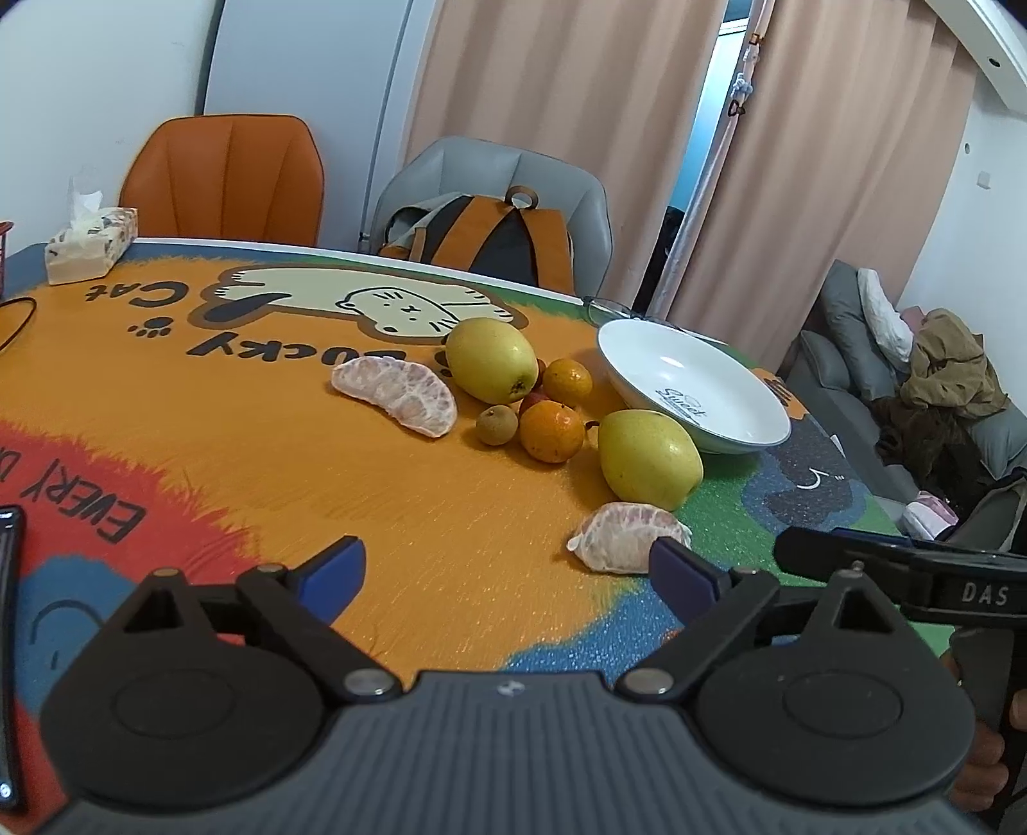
Operator: Pick the nearer of the white bowl and the backpack at pixel [472, 233].
Robot: The white bowl is in front.
Operator: Any idea how wide the small brown round fruit at pixel [497, 424] is (cm)?
Robot: That'd be about 2.7 centimeters.
Operator: So how far away from us is the small brown round fruit at pixel [497, 424] in this picture (cm)?
Robot: That's 31.0 centimeters.
